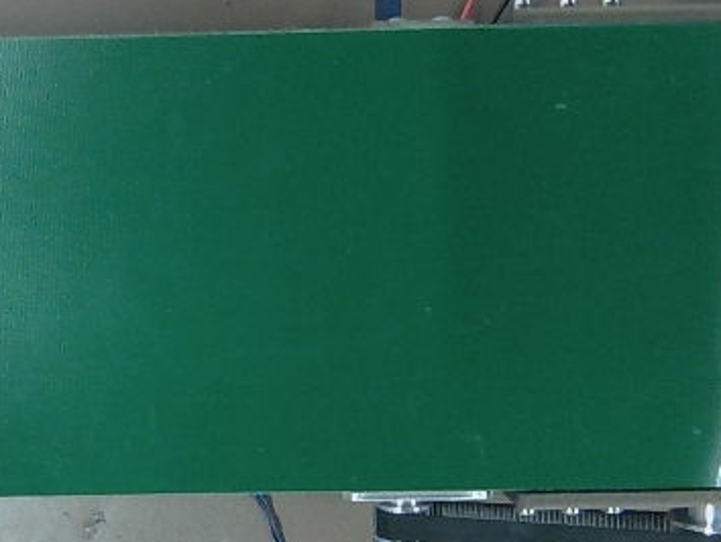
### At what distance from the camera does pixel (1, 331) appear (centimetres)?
30.1 centimetres.

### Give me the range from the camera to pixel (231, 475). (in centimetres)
30.6 centimetres.

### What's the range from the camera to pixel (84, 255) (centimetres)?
30.3 centimetres.

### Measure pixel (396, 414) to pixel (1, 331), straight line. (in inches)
5.2 inches.

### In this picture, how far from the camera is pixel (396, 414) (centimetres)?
31.1 centimetres.

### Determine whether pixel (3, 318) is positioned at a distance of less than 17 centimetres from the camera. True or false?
False.

